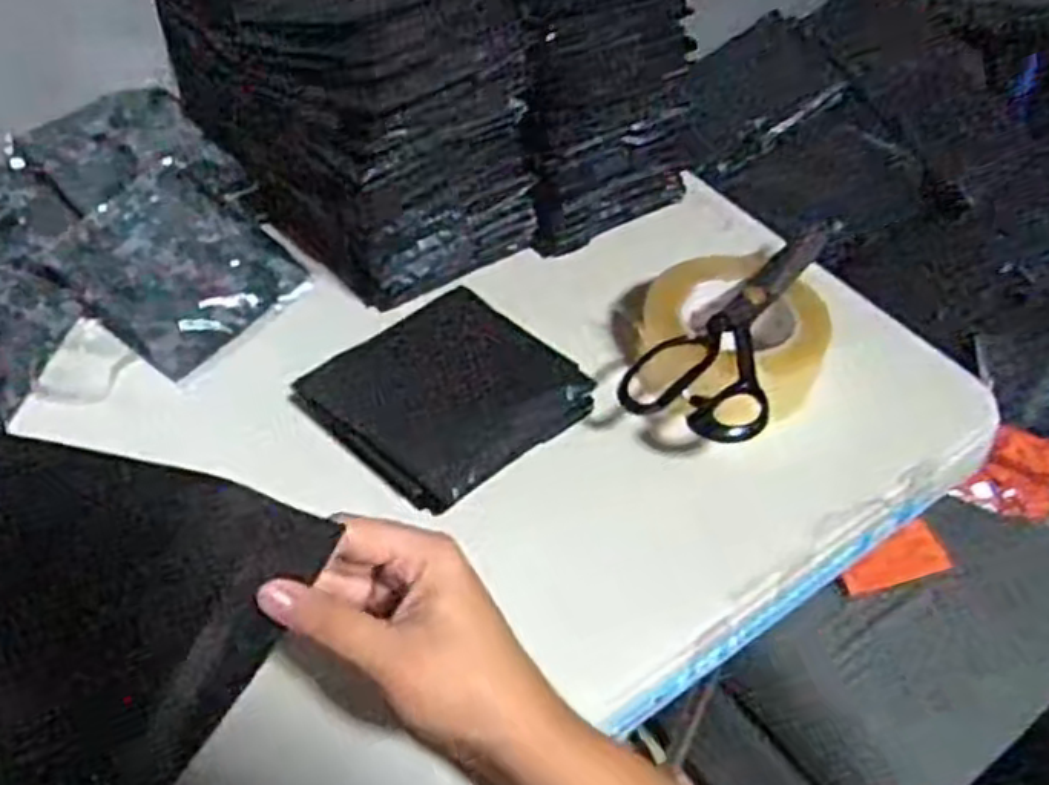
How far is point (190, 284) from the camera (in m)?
0.68
